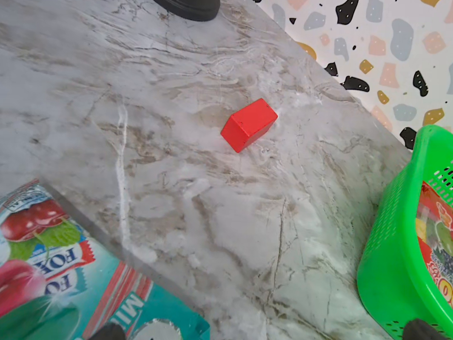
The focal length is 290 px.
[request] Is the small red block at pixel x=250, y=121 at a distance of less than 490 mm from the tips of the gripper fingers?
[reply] yes
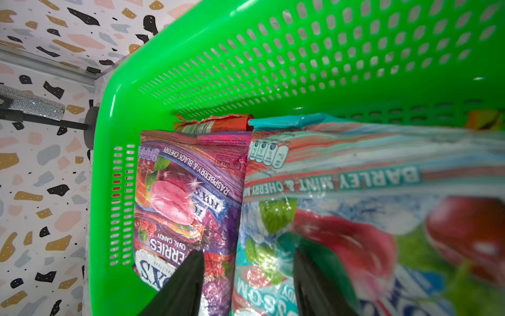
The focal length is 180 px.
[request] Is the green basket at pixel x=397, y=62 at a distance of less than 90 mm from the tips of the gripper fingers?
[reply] no
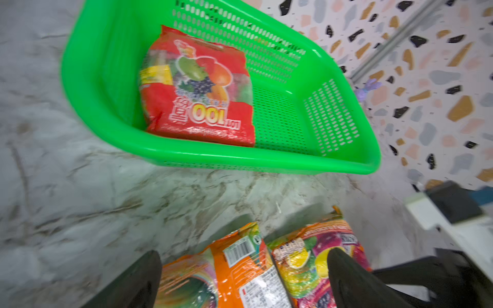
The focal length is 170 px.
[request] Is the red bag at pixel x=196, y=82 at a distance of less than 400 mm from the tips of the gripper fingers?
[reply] yes
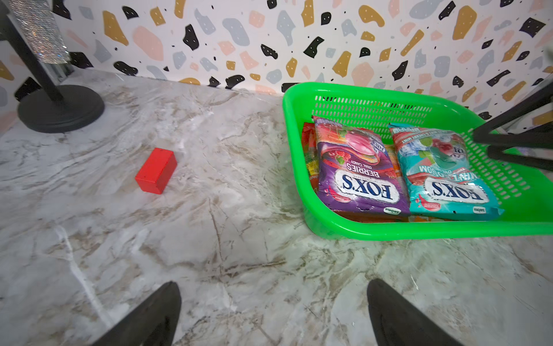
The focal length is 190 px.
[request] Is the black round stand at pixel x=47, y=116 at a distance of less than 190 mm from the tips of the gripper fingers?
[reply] no
